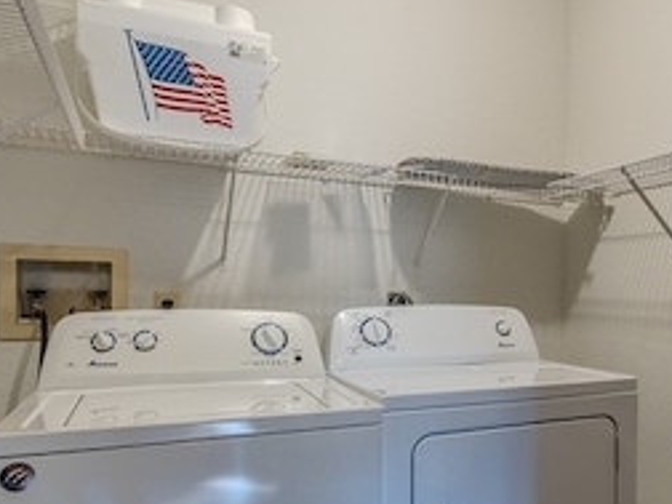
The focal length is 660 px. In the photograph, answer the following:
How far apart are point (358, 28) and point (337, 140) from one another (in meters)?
0.40

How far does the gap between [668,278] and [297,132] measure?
1314mm

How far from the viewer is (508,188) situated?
2.33 metres

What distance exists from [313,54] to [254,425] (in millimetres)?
1392

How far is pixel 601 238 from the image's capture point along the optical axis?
2331 millimetres

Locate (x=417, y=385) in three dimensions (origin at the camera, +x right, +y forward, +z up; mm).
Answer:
(218, 1672, -345)

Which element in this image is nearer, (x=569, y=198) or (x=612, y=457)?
(x=612, y=457)

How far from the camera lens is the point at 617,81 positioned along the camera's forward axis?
7.55ft

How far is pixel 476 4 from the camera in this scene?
252 cm

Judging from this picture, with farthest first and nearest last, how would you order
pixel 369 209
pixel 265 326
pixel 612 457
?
pixel 369 209
pixel 265 326
pixel 612 457

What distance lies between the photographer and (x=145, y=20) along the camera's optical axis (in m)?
1.80

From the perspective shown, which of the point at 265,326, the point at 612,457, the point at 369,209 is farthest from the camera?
the point at 369,209

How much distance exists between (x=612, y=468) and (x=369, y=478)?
0.69 m

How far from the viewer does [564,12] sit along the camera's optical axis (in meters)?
2.63

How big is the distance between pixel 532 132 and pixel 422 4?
0.63m

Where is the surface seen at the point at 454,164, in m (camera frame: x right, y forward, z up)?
(0.38, 2.00, 0.27)

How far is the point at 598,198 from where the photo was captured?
92.7 inches

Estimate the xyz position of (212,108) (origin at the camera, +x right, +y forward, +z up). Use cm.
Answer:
(-28, 186, 36)

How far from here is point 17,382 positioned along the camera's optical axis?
209 centimetres

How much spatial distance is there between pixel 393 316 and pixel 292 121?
73 cm

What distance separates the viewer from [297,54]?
232 cm

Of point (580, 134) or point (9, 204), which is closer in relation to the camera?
point (9, 204)

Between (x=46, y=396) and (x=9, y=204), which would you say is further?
(x=9, y=204)
